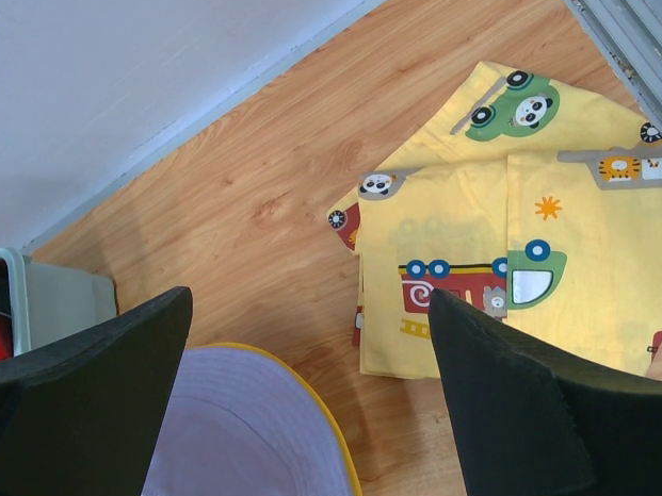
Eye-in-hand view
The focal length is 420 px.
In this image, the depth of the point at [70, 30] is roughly 39 centimetres.
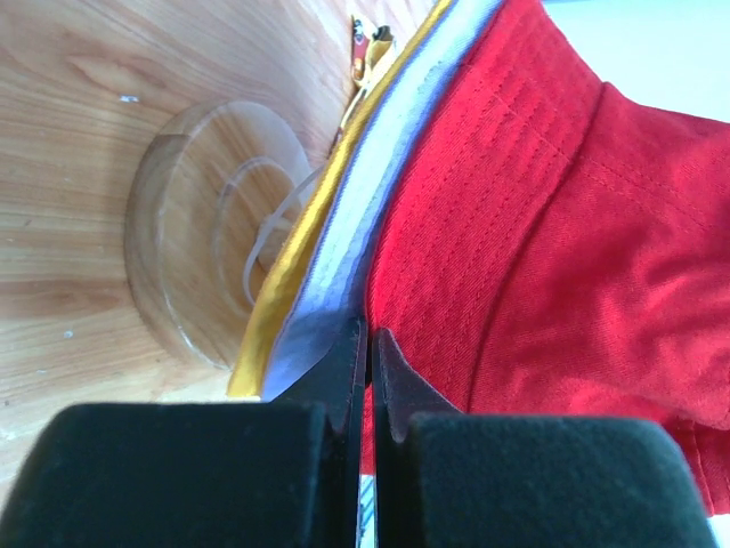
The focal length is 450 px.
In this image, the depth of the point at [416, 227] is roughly 15 centimetres.
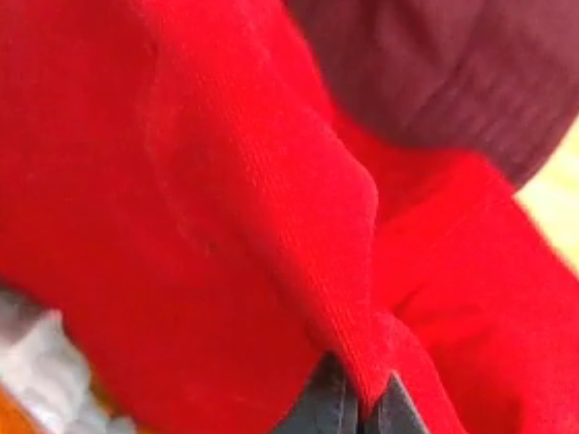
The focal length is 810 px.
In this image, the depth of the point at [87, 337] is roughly 23 centimetres.
